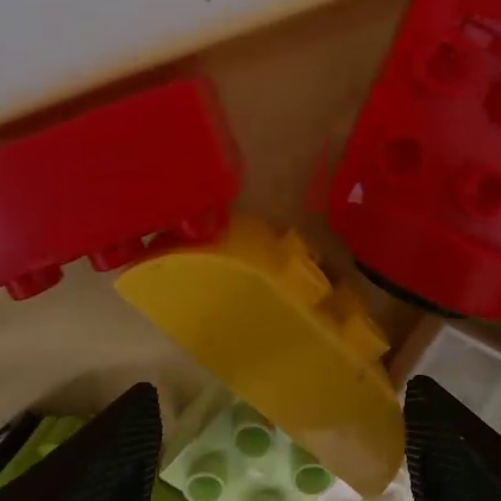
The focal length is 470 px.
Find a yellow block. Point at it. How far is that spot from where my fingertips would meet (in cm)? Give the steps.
Where the fingertips would meet: at (284, 405), depth: about 9.5 cm
Yellow block: at (271, 351), depth: about 7.9 cm
Ahead = object depth - fingertip depth = 7.9 - 9.5 = -1.6 cm
Right of the fingertips: about -0.2 cm
Down from the fingertips: about -1.5 cm
Total distance = sqrt(ahead^2 + right^2 + down^2) = sqrt((-1.6)^2 + (-0.2)^2 + (-1.5)^2) = 2.2 cm
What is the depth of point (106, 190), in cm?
7.2
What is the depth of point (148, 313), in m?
0.08
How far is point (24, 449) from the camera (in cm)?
10.3
